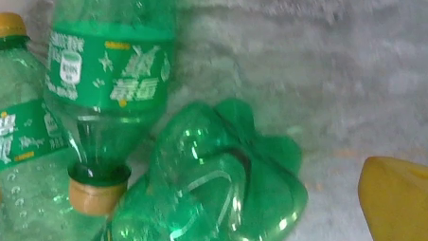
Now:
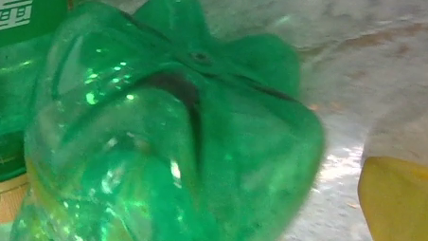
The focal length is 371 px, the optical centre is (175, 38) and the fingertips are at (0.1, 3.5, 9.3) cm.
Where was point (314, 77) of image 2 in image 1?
[310, 167]
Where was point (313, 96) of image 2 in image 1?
[307, 178]
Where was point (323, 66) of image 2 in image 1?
[315, 162]
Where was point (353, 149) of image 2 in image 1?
[321, 217]
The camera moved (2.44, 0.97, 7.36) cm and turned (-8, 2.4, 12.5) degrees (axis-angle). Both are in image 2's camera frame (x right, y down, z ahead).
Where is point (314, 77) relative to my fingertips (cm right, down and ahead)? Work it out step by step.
Match in image 1: (310, 167)
Lens distortion: small
Without the rotation = (310, 167) rotated by (8, -2.4, -12.5) degrees = (307, 82)
Parallax in x = 307 - 314 = -7 px, too small to triangulate
Depth by eye: about 9.8 cm
Right of the camera = (x - centre x) * depth / focal length = (314 - 175) * 9.8 / 371 = 3.7 cm
Down from the camera = (y - centre y) * depth / focal length = (77 - 38) * 9.8 / 371 = 1.0 cm
From the fingertips = (right, down, depth) - fingertips = (3.7, 1.0, 9.8) - (0.1, 3.5, 9.3) = (3.6, -2.5, 0.5) cm
Between the fingers? no
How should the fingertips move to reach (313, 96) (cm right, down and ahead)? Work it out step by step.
Match in image 1: (307, 178)
Lens distortion: small
Without the rotation = (307, 178) rotated by (8, -2.4, -12.5) degrees = (306, 92)
Parallax in x = 306 - 313 = -7 px, too small to triangulate
Depth by eye: about 9.9 cm
Right of the camera = (x - centre x) * depth / focal length = (313 - 175) * 9.9 / 371 = 3.7 cm
Down from the camera = (y - centre y) * depth / focal length = (96 - 38) * 9.9 / 371 = 1.5 cm
From the fingertips = (right, down, depth) - fingertips = (3.7, 1.5, 9.9) - (0.1, 3.5, 9.3) = (3.6, -2.0, 0.6) cm
Between the fingers? maybe
